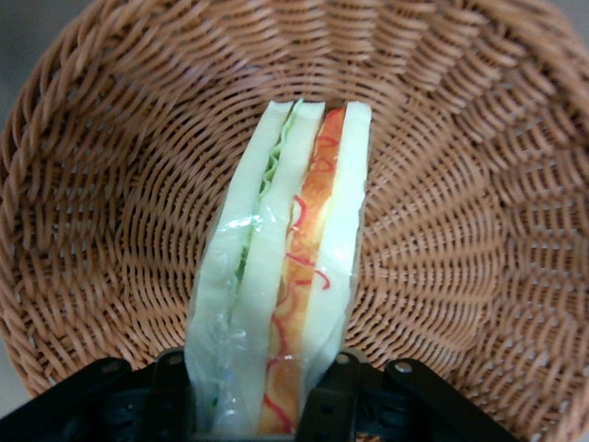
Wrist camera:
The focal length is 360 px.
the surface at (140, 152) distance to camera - 7.5 in
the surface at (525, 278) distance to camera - 7.3 in
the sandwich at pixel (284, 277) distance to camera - 4.7 in
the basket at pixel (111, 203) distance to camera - 7.7 in
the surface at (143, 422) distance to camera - 3.3 in
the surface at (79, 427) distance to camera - 3.3 in
